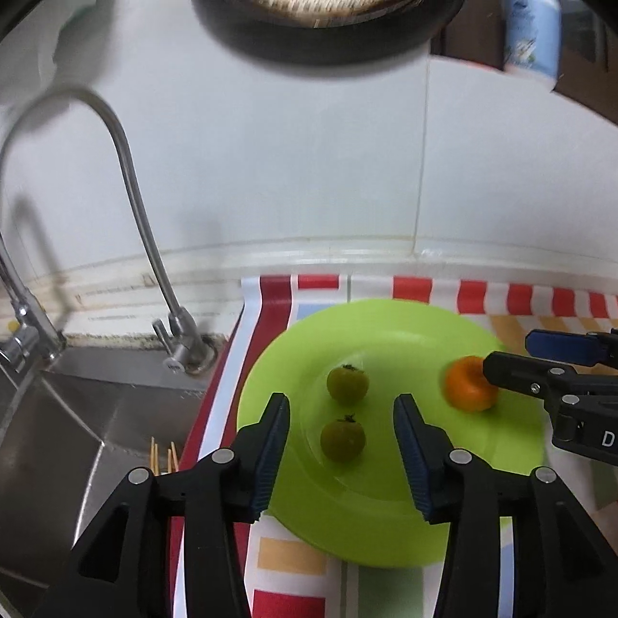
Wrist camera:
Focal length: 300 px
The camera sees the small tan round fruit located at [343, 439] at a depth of 0.17 m.
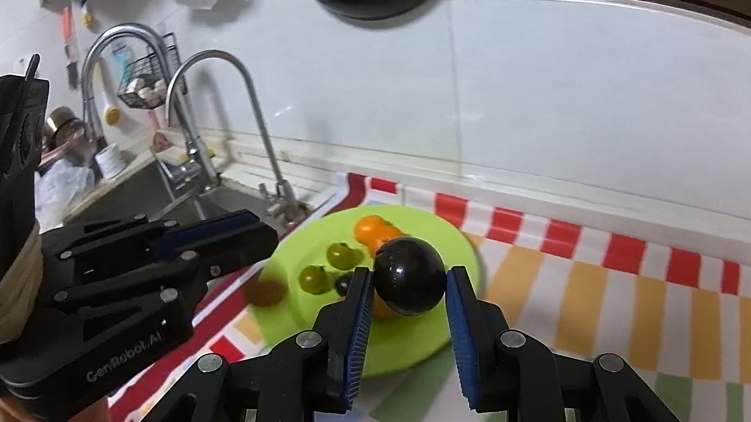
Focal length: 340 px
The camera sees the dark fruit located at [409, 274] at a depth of 0.11 m.
